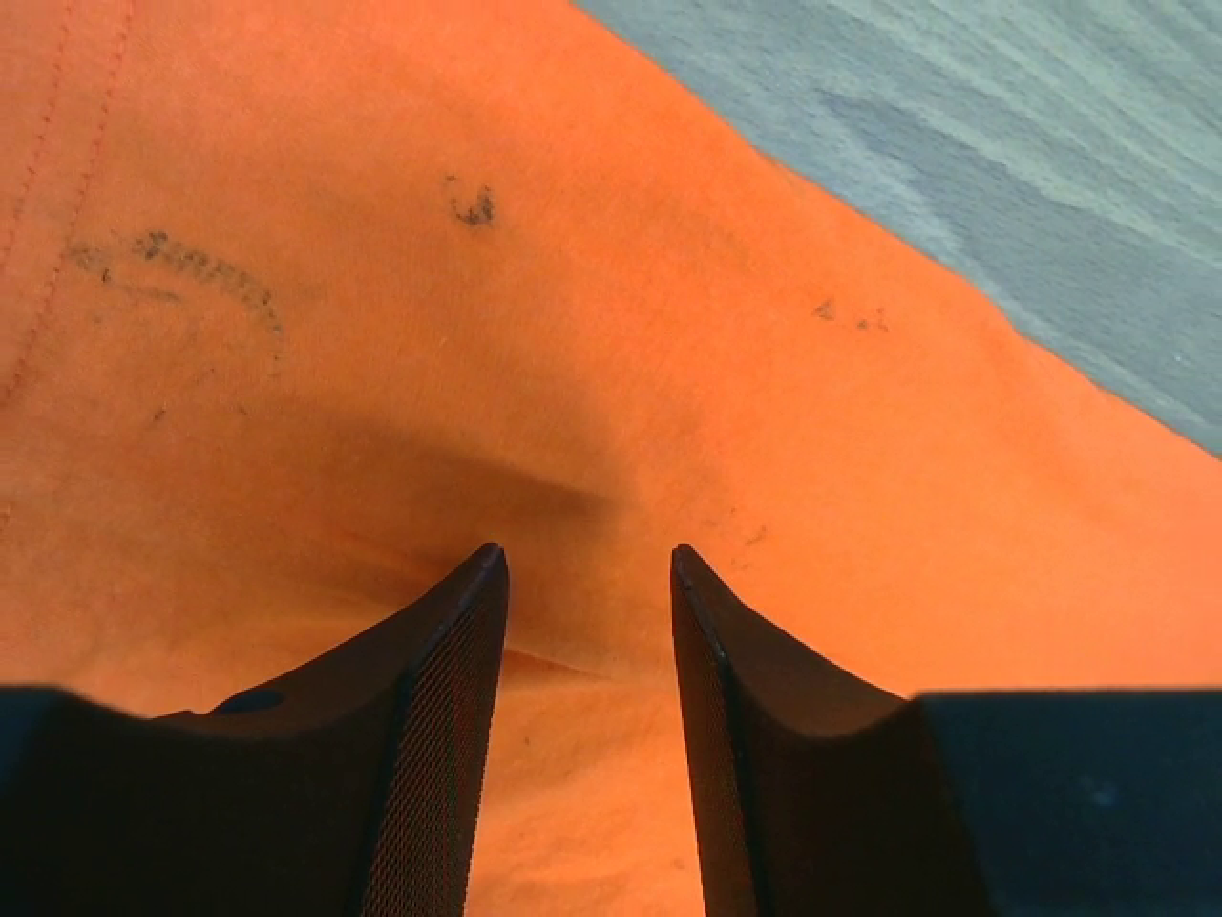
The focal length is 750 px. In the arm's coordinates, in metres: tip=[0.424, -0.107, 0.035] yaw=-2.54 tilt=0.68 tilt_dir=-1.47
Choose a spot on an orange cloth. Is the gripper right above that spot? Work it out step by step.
Orange cloth: pixel (379, 287)
Spot straight below the gripper: (560, 535)
Gap right in the picture: about -0.034 m
Gap up in the picture: about 0.053 m
Picture right, in the arm's axes = (cos(yaw), sin(yaw)) = (cos(-2.54), sin(-2.54)) = (-0.824, -0.566)
Picture up, in the arm's axes = (-sin(yaw), cos(yaw)) = (0.566, -0.824)
Move = gap right * picture right + gap up * picture up = -0.034 * (-0.824, -0.566) + 0.053 * (0.566, -0.824) = (0.058, -0.024) m
Goal = tip + move = (0.424, -0.107) + (0.058, -0.024) = (0.482, -0.131) m
Length of the move = sqrt(0.058^2 + (-0.024)^2) = 0.063 m
Lined up (within 0.02 m)? 0.063 >= 0.02, so no
